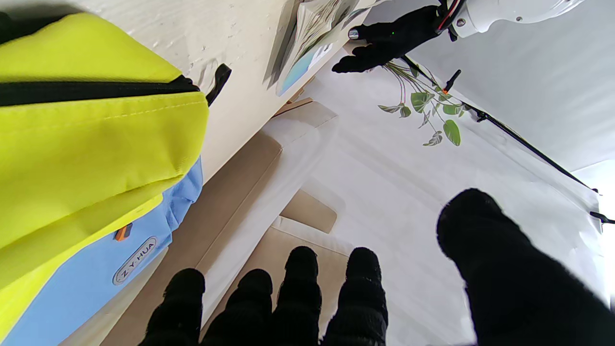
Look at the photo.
need distance the spot at pixel (183, 222) to the spot at pixel (255, 74)
I need it in centimetres.
Answer:
36 cm
Would you say the spot at pixel (181, 258) is behind the spot at pixel (142, 23), depth-wise, from the camera's view? Yes or no?
Answer:
yes
Checking: how far is the spot at pixel (408, 48) from the spot at pixel (168, 212), in centimetres?
Answer:
44 cm
Which is closer to where the photo was taken from, the spot at pixel (255, 74) or the spot at pixel (183, 222)?
Answer:
the spot at pixel (255, 74)
From this vantage point, how far off is the spot at pixel (566, 182), in centimetres?
Answer:
94 cm
